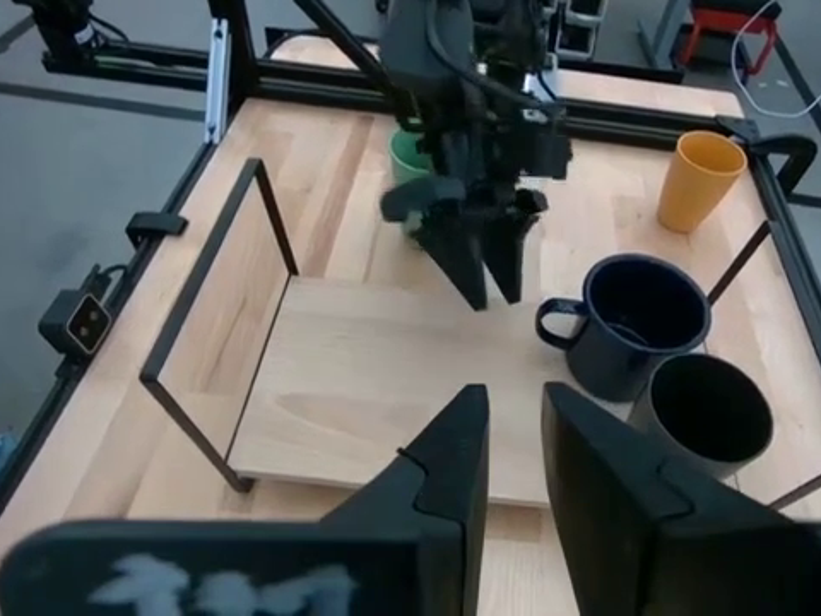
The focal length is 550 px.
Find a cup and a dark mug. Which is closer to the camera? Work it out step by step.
Cup: at (708, 163), depth ≈ 65.3 cm
Dark mug: at (640, 310), depth ≈ 50.0 cm
Comparison: 50.0 < 65.3
Answer: dark mug
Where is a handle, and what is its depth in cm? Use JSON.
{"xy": [556, 307], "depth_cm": 45.5}
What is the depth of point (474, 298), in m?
0.428
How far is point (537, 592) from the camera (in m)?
0.419
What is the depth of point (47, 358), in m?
1.426
